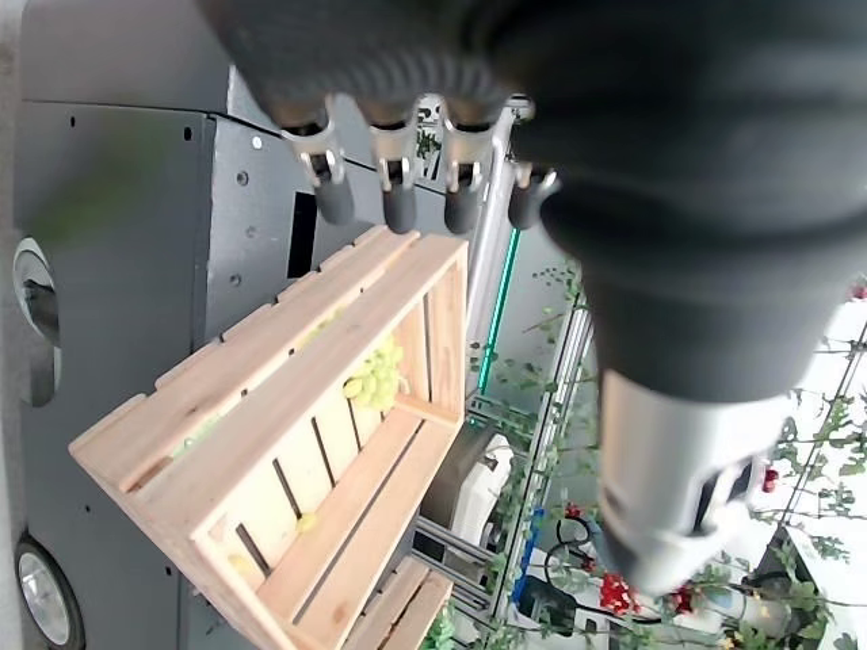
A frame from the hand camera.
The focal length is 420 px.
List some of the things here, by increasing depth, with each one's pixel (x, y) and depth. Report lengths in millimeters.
- gray metal cart: [157, 207], 383 mm
- wooden crate: [285, 501], 524 mm
- yellow fruit: [306, 523], 563 mm
- yellow fruit: [354, 386], 587 mm
- green grape bunch: [375, 385], 635 mm
- black caster wheel: [49, 599], 650 mm
- wooden crate: [400, 618], 903 mm

